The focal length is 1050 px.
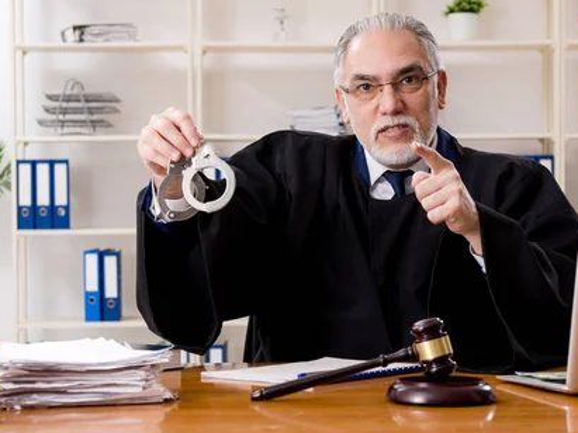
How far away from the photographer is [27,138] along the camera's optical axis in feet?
14.2

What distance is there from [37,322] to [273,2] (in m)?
1.77

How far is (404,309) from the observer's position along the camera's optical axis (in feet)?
7.02

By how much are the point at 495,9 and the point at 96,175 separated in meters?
1.97

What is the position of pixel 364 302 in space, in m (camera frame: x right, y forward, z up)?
(0.15, 2.13, -0.18)

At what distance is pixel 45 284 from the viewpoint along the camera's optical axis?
4724 mm

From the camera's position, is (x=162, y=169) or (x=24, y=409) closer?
(x=24, y=409)

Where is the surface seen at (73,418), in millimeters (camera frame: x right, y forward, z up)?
(-263, 1274, -247)

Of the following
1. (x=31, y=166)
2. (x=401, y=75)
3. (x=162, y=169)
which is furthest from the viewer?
(x=31, y=166)

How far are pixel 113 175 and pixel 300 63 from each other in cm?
99

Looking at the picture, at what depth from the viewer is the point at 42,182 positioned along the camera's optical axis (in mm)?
4314

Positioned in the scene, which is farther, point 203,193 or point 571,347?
point 203,193

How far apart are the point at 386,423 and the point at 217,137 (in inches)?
126

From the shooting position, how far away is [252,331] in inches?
90.4

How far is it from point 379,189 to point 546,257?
492 mm

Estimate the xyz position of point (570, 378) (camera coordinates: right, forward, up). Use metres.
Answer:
(0.38, 1.41, -0.22)

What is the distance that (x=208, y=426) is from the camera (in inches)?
47.5

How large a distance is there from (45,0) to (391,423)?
12.8 ft

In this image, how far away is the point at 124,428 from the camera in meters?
1.19

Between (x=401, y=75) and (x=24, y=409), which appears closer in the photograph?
(x=24, y=409)

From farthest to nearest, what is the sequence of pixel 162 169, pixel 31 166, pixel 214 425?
pixel 31 166, pixel 162 169, pixel 214 425

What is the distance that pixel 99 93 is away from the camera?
4.58 meters

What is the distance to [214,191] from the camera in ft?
6.60
